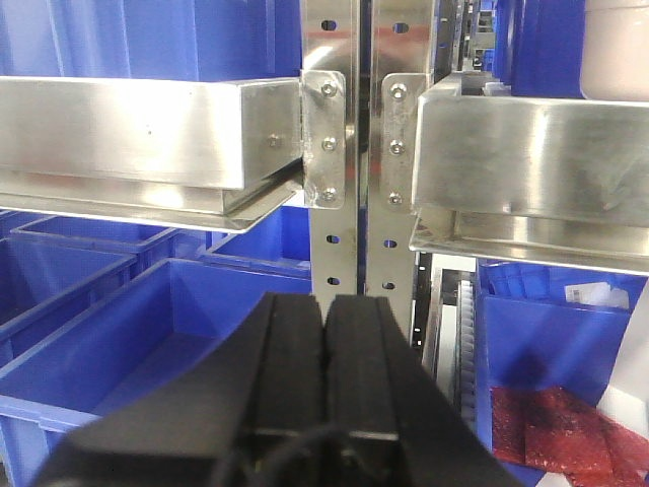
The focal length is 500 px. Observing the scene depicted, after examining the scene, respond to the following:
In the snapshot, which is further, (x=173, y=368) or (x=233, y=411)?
(x=173, y=368)

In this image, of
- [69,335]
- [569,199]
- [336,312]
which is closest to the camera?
[336,312]

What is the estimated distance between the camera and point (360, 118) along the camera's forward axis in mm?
431

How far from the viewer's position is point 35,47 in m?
0.410

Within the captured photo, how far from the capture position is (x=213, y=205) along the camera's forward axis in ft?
1.142

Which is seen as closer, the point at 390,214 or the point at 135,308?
the point at 390,214

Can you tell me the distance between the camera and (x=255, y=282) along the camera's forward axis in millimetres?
1012

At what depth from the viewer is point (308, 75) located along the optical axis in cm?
41.9

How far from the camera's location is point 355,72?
420 millimetres

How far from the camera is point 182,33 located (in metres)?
0.423

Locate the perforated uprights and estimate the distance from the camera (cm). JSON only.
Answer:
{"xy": [336, 266], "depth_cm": 52.1}

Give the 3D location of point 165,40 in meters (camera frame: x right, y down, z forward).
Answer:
(-0.121, -0.150, 0.417)

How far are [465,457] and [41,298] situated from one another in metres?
1.339

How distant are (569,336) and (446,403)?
90.8cm

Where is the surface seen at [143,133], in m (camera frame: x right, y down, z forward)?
(-0.109, -0.057, 0.326)

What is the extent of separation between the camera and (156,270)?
40.32 inches

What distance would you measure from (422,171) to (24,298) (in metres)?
1.232

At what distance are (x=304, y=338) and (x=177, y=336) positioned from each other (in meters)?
1.037
